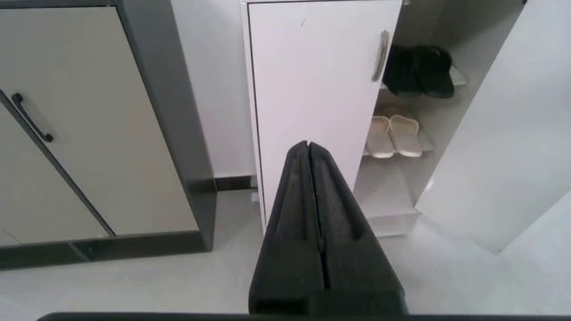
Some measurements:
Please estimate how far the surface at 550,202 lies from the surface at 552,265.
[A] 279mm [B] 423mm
[B]
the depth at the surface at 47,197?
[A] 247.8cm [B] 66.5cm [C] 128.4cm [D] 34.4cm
[B]
